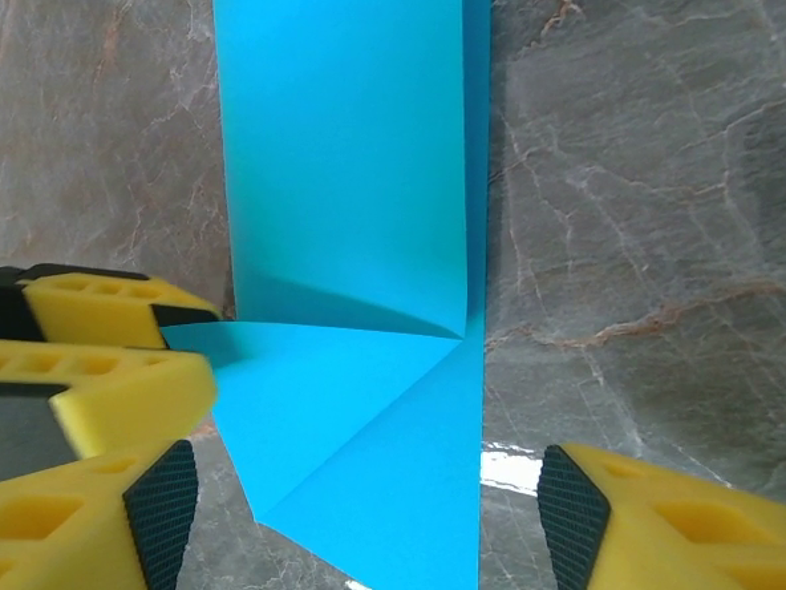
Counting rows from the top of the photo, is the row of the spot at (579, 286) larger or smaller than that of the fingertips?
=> The row number is smaller for the spot at (579, 286).
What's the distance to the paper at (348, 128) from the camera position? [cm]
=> Estimated at 13.8cm.
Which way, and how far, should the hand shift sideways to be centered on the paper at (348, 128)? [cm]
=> 0.5cm to the left to line up with the paper at (348, 128).
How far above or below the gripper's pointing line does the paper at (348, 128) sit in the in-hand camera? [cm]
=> Around 4.6cm up, I think.
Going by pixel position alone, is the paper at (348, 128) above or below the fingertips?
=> In the camera image, the paper at (348, 128) is above the fingertips.
